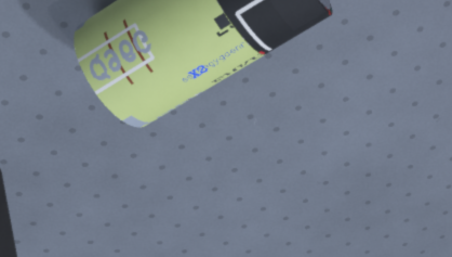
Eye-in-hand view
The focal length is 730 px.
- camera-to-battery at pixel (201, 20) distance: 17.9 cm
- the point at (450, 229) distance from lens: 30.7 cm
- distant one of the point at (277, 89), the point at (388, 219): The point at (388, 219)
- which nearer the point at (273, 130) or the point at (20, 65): The point at (20, 65)
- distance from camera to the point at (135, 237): 28.2 cm
